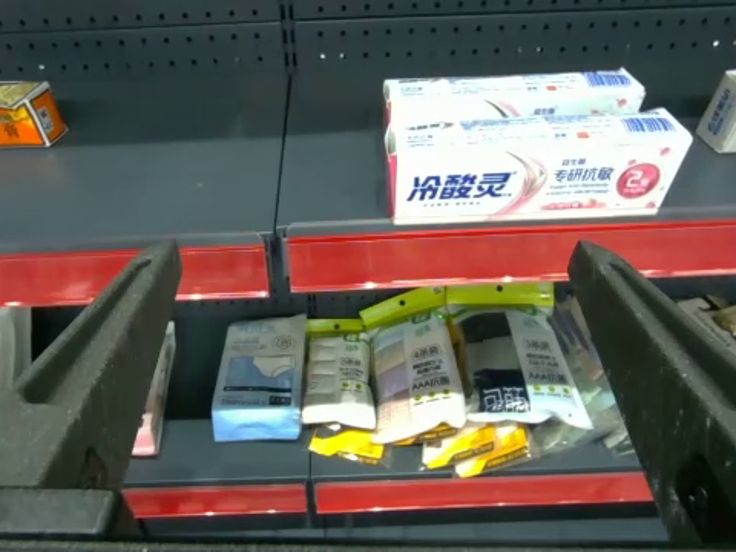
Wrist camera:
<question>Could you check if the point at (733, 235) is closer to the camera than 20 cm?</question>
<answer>no</answer>
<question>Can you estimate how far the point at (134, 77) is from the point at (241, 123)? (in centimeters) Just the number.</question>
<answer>18.1</answer>
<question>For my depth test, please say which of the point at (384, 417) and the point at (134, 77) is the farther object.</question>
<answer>point at (384, 417)</answer>
